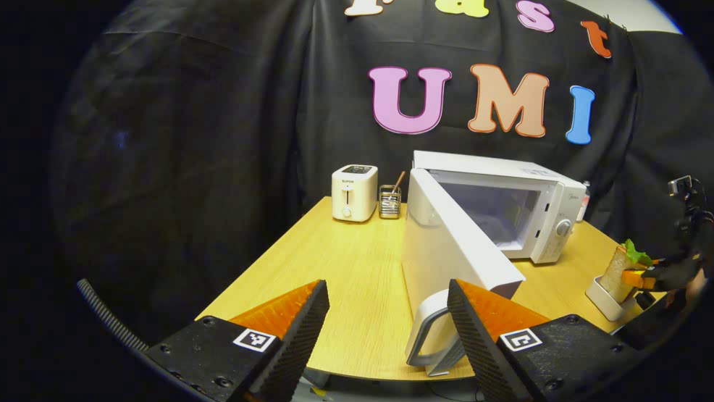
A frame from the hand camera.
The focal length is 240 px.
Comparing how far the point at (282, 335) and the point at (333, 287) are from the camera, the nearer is the point at (282, 335).
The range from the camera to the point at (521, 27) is 488 millimeters.
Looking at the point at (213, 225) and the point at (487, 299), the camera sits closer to the point at (487, 299).
